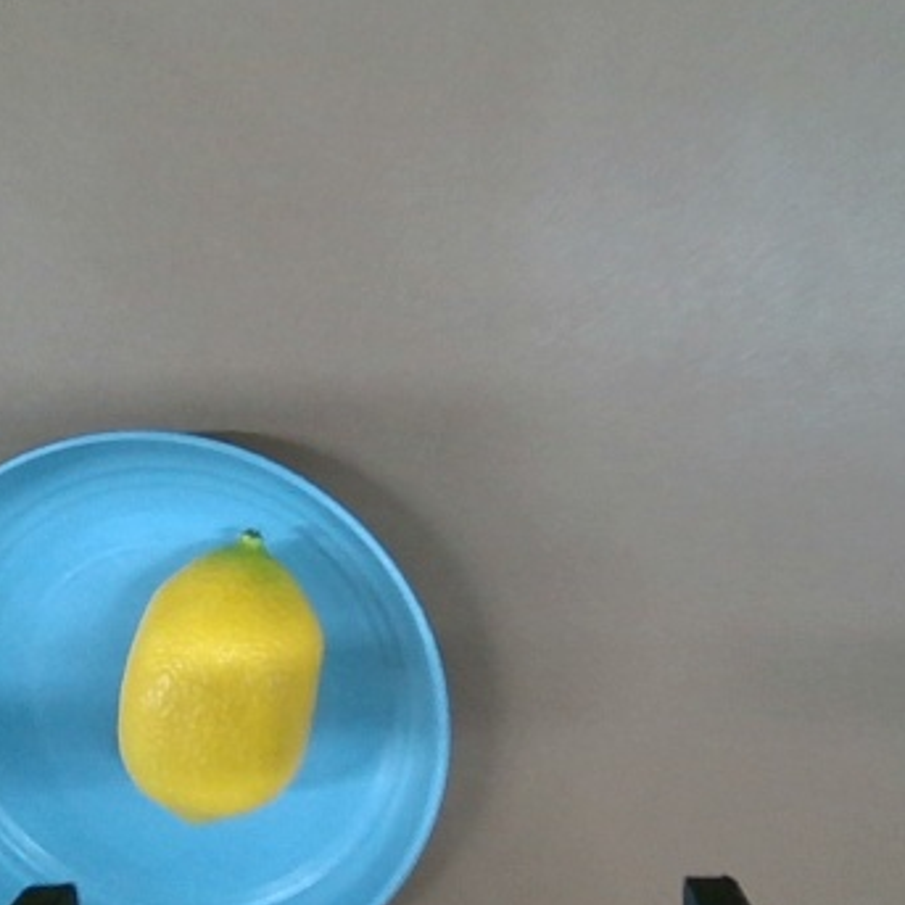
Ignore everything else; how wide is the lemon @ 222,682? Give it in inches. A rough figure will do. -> Roughly 2 inches
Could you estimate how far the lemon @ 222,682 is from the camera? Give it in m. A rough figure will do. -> Roughly 0.30 meters
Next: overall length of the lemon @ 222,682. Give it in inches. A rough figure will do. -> Roughly 4 inches
